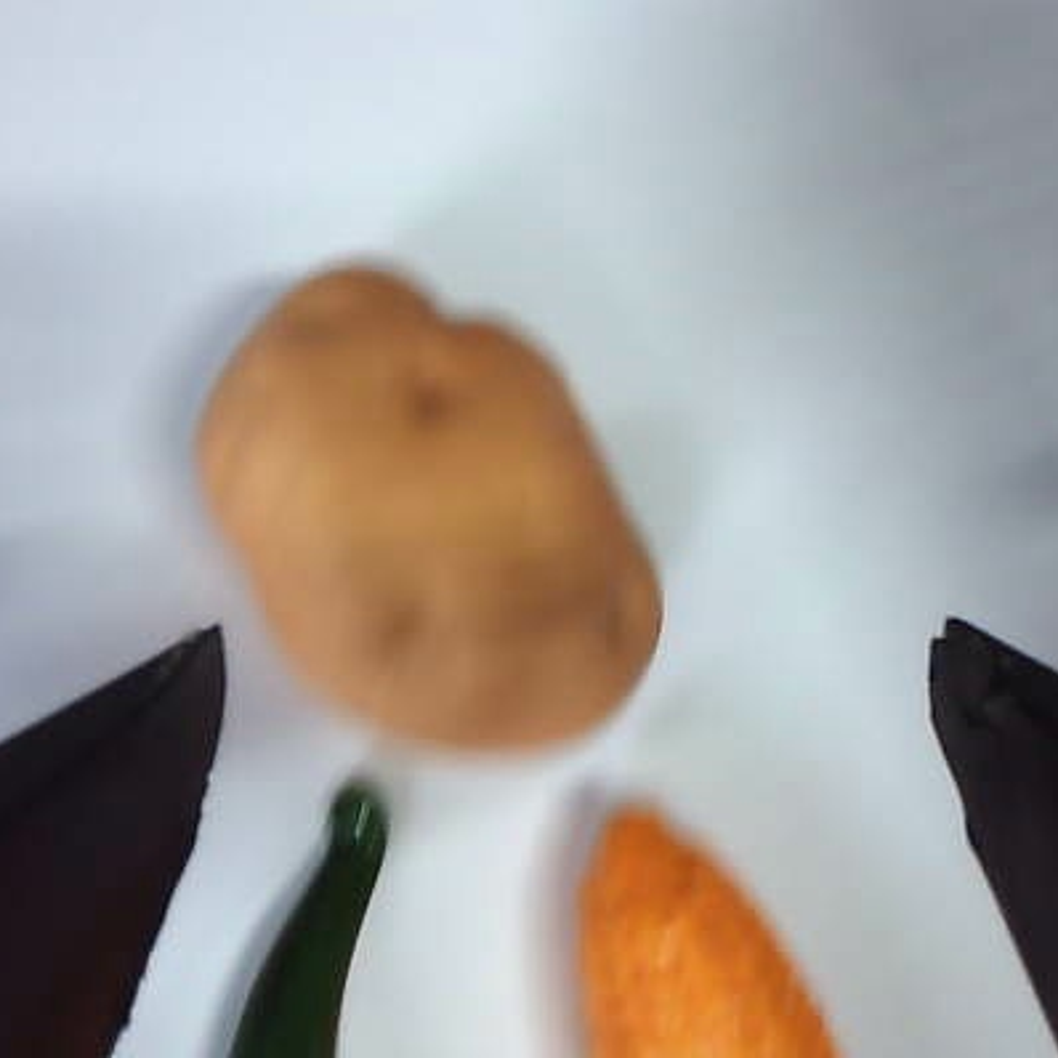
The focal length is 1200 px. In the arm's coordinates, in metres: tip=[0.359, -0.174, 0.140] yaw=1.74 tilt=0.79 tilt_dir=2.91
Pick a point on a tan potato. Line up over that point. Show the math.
Tan potato: pixel (413, 498)
Spot straight below the gripper: (415, 736)
Offset right in the image ≈ -0.007 m
Offset up in the image ≈ 0.036 m
Image right, in the arm's axes = (cos(yaw), sin(yaw)) = (cos(1.74), sin(1.74)) = (-0.168, 0.986)
Image up, in the arm's axes = (-sin(yaw), cos(yaw)) = (-0.986, -0.168)
Move = offset right × image right + offset up × image up = -0.007 × (-0.168, 0.986) + 0.036 × (-0.986, -0.168) = (-0.034, -0.013) m
New position = tip + move = (0.359, -0.174) + (-0.034, -0.013) = (0.325, -0.187) m
Length of the move = √((-0.034)² + (-0.013)²) = 0.036 m
Lined up to begin with (within 0.02 m)? 0.036 ≥ 0.02, so no
